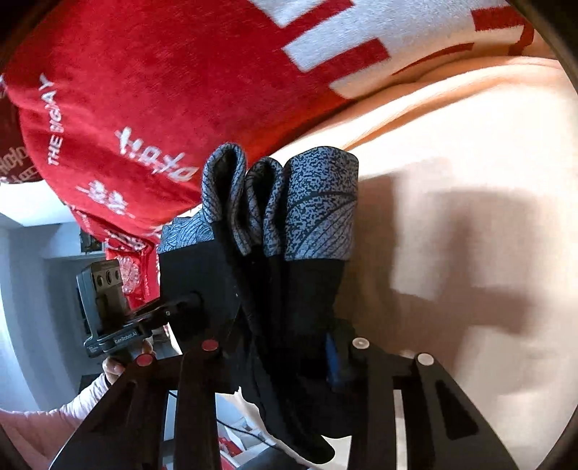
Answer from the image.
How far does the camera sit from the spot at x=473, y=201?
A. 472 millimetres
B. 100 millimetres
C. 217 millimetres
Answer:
B
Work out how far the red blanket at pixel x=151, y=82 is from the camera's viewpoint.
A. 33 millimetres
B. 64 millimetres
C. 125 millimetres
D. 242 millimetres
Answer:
C
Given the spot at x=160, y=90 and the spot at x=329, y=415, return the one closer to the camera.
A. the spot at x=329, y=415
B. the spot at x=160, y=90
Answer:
A
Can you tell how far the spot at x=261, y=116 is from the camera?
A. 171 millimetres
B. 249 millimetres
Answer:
A
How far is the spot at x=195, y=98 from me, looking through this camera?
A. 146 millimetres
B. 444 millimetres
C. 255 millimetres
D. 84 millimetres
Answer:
A
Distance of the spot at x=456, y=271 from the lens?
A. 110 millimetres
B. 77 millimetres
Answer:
A
